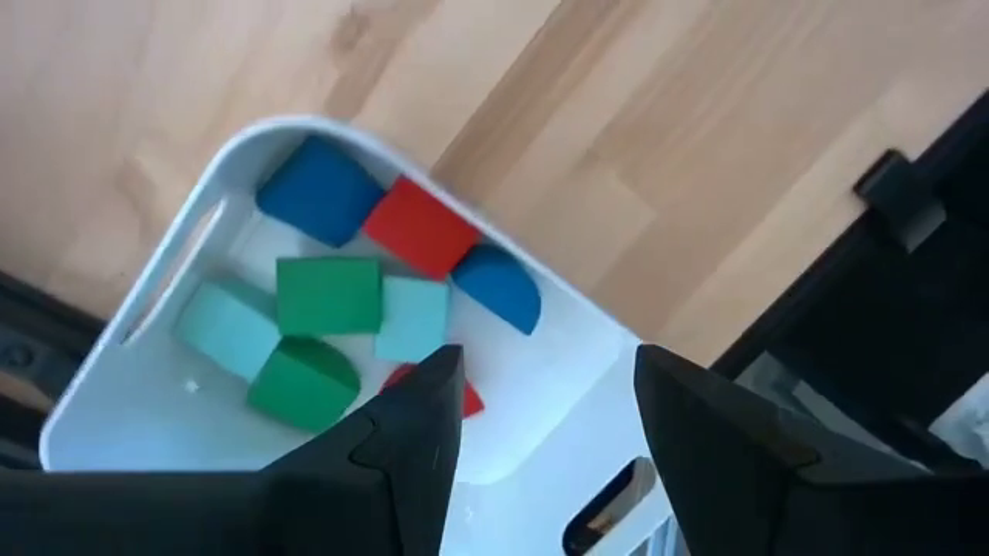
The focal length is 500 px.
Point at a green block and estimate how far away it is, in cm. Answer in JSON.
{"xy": [331, 284], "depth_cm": 19.6}
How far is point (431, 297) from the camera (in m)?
0.21
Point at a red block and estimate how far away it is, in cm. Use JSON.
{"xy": [418, 229], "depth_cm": 19.0}
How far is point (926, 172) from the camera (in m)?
0.25
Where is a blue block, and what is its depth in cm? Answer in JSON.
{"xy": [320, 193], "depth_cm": 18.0}
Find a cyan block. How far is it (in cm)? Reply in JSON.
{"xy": [227, 326], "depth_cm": 20.0}
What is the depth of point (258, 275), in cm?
21.1
